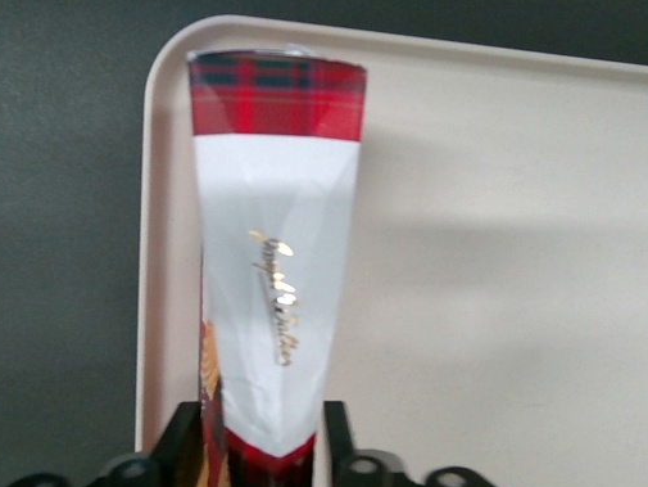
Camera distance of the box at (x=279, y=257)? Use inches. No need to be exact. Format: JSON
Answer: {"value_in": 5}
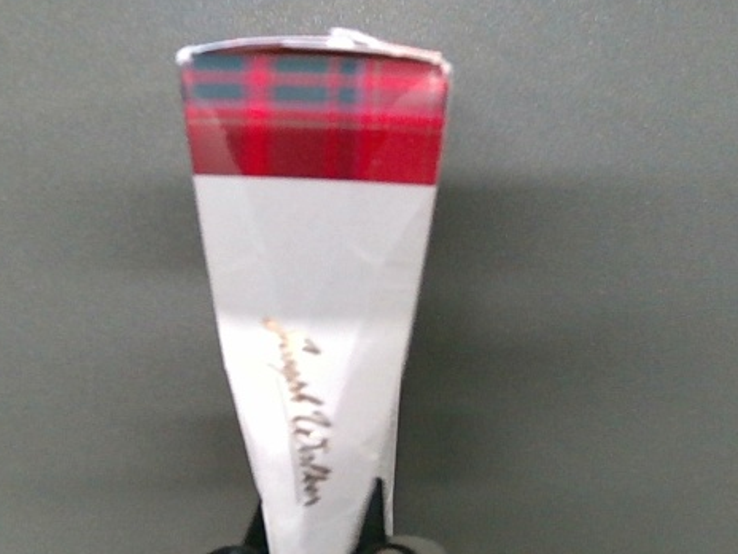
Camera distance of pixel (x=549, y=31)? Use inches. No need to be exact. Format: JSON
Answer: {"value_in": 7}
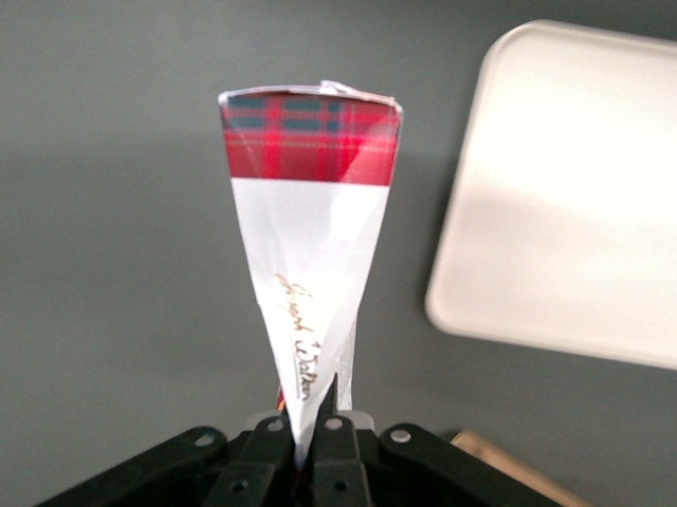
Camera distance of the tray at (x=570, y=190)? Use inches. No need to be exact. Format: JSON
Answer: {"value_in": 14}
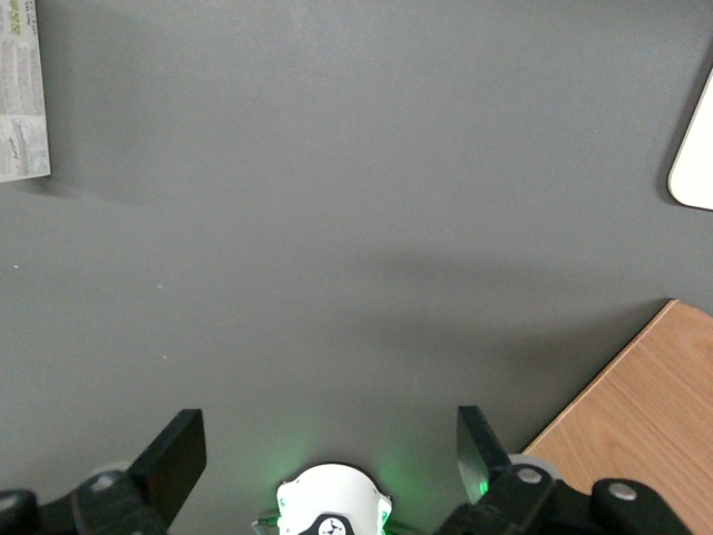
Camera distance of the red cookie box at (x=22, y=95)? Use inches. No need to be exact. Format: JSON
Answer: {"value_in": 20}
